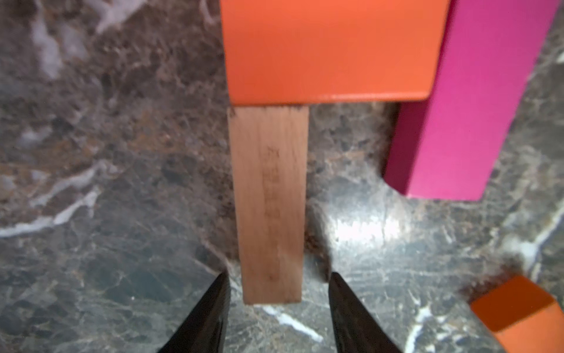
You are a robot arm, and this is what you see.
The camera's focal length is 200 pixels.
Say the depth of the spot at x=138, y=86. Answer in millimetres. 69
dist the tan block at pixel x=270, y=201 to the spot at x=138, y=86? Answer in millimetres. 59
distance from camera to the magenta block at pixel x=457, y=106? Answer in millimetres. 60
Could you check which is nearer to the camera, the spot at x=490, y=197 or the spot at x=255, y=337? spot at x=490, y=197
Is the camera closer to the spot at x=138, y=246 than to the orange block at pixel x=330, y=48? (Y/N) N
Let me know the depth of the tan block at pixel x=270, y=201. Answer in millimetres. 68
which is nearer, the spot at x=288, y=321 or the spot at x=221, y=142 spot at x=221, y=142
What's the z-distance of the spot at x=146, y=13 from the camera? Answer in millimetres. 63
